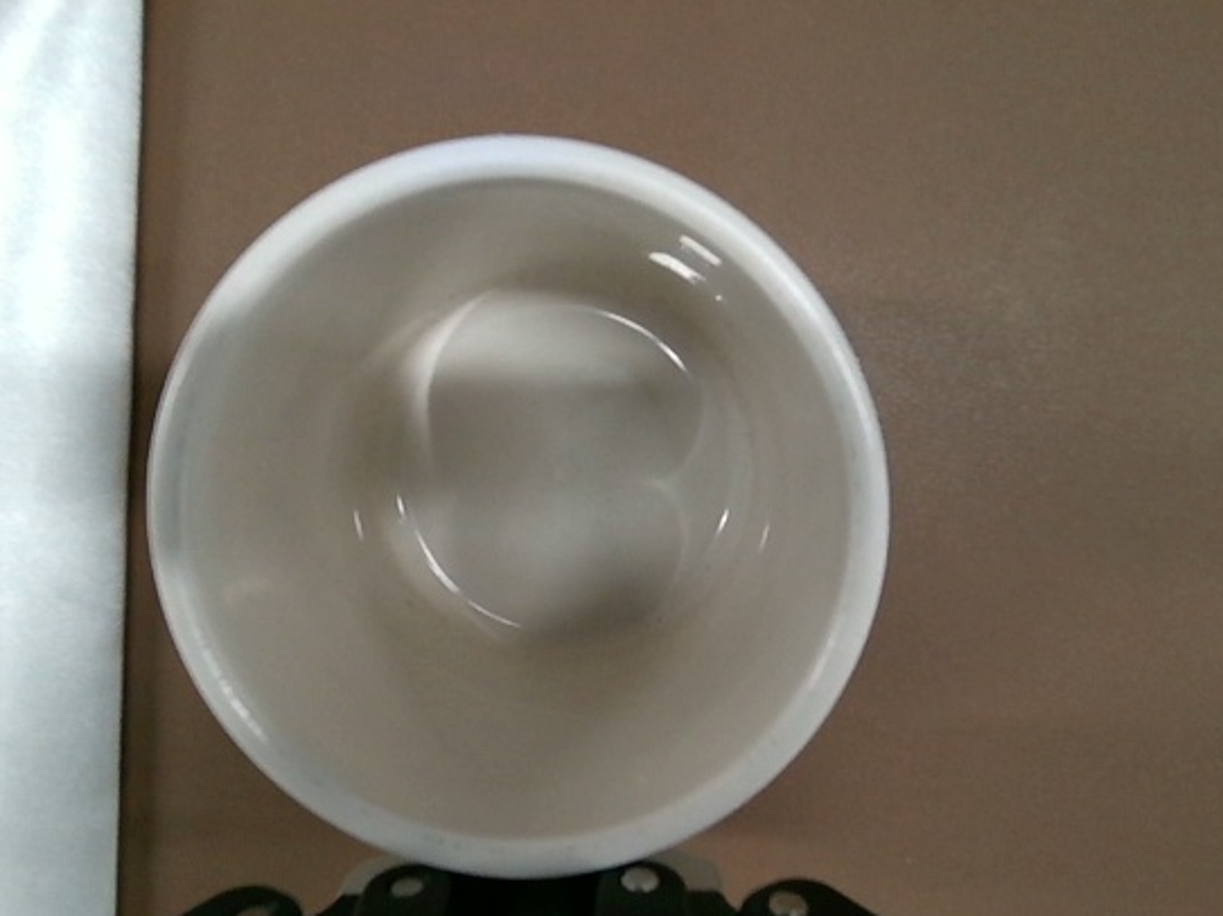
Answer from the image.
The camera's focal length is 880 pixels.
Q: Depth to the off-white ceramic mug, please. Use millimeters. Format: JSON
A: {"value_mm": 192}
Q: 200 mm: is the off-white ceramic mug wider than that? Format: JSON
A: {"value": false}
